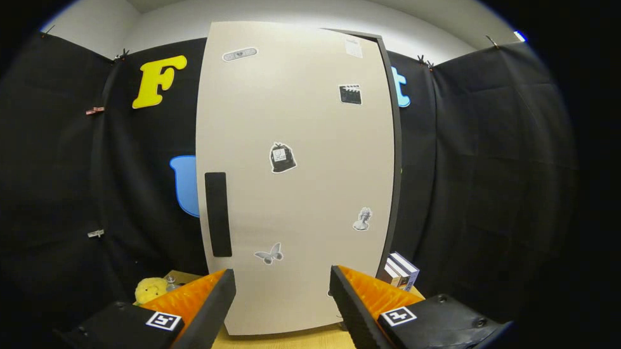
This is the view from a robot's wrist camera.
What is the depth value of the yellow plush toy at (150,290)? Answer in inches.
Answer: approx. 17.4 in
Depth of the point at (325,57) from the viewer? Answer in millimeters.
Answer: approx. 310 mm
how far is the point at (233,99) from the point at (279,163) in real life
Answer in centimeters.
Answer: approx. 12.9 cm
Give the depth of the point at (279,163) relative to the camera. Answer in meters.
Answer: approx. 0.296 m
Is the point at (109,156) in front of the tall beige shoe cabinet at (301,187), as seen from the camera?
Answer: nope
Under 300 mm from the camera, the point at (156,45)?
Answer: nope
